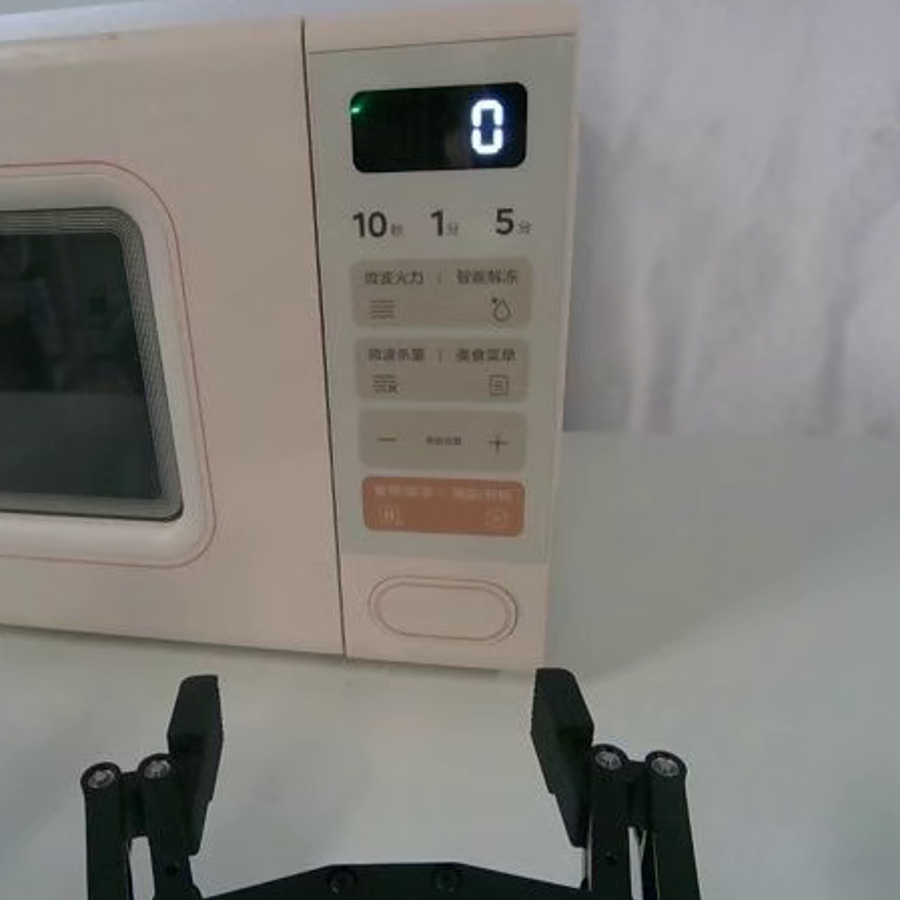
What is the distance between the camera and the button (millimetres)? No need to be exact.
307mm.
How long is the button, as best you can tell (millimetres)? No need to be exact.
57mm.
